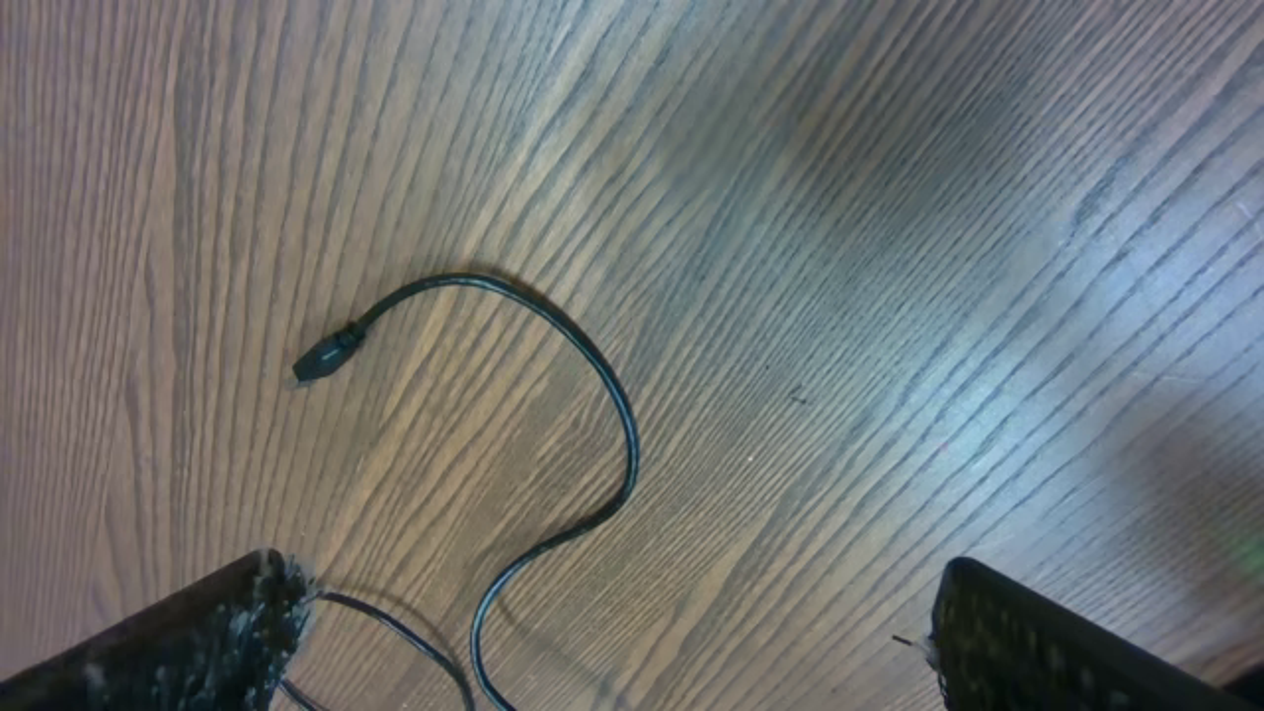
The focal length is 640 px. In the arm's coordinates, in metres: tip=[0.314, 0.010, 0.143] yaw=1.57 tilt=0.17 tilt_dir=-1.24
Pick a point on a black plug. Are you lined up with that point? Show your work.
Black plug: at (336, 346)
Spot straight below the gripper: (698, 252)
Error right in the image ≈ -0.153 m
Error up in the image ≈ -0.052 m
Image right, in the arm's axes = (cos(yaw), sin(yaw)) = (cos(1.57), sin(1.57)) = (0.001, 1.000)
Image up, in the arm's axes = (-sin(yaw), cos(yaw)) = (-1.000, 0.001)
Move = error right · image right + error up · image up = -0.153 · (0.001, 1.000) + (-0.052) · (-1.000, 0.001) = (0.052, -0.153) m
Goal = tip + move = (0.314, 0.010) + (0.052, -0.153) = (0.366, -0.143) m
Length of the move = √(0.052² + (-0.153)²) = 0.162 m
Lined up (within 0.02 m)? 0.162 ≥ 0.02, so no
